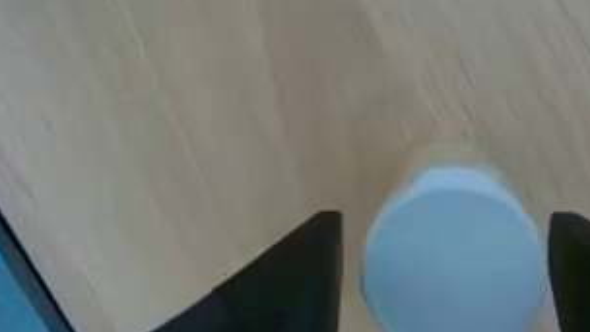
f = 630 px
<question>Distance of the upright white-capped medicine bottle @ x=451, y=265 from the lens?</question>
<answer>86 mm.</answer>
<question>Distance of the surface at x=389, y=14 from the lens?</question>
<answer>144 mm.</answer>
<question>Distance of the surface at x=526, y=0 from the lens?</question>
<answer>136 mm.</answer>
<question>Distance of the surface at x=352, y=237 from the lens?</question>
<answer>156 mm.</answer>
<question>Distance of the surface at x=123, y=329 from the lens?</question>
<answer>174 mm.</answer>
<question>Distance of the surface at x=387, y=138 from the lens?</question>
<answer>150 mm.</answer>
